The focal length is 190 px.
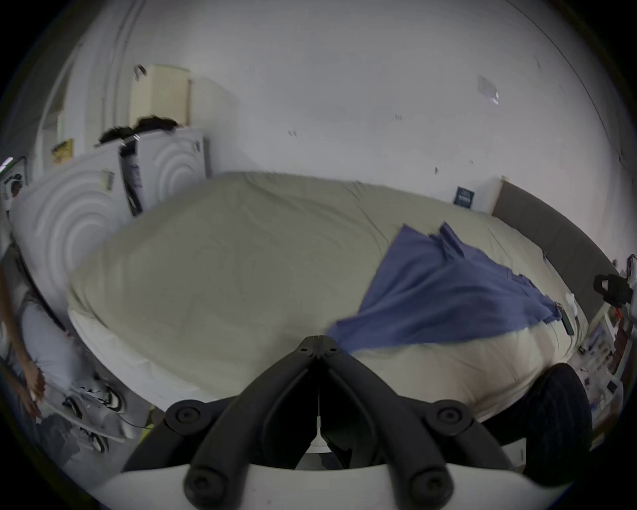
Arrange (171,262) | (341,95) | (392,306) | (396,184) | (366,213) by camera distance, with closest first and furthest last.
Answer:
(392,306) → (171,262) → (366,213) → (341,95) → (396,184)

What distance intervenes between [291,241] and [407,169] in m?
1.069

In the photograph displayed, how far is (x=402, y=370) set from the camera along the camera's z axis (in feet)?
0.673

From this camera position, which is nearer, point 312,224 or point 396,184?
point 312,224

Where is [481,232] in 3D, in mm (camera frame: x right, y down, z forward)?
(714, -102, 623)

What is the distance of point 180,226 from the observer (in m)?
0.462

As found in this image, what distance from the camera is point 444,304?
28.9 centimetres

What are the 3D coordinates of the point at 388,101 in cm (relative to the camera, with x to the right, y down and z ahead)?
(42.6, -94.3, 84.4)

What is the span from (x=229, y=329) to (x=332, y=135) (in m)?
1.180

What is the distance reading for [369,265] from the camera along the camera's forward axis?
1.243 feet

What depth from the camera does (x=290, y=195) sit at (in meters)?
0.682

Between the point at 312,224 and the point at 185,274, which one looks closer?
the point at 185,274

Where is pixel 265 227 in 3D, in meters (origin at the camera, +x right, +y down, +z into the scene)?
(-0.136, -0.072, 0.472)

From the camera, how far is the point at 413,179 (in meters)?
1.112

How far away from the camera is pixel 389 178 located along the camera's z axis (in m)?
1.136

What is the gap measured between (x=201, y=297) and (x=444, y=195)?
1493 millimetres

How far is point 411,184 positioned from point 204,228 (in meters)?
1.238

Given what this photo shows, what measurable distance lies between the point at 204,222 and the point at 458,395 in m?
0.677

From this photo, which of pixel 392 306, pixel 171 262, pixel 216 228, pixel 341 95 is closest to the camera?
pixel 392 306

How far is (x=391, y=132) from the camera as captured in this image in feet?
3.151

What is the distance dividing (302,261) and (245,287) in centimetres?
12.3

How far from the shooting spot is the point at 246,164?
1175mm
